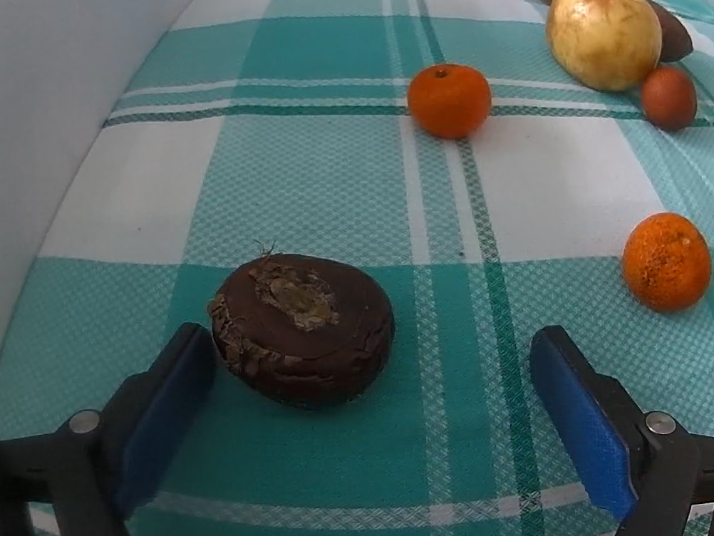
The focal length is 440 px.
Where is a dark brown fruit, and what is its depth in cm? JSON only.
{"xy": [303, 329], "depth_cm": 9.7}
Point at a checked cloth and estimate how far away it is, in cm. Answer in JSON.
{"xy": [303, 183], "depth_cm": 15.7}
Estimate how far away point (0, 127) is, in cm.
11.1
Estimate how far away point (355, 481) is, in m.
0.092
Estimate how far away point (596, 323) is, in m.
0.119
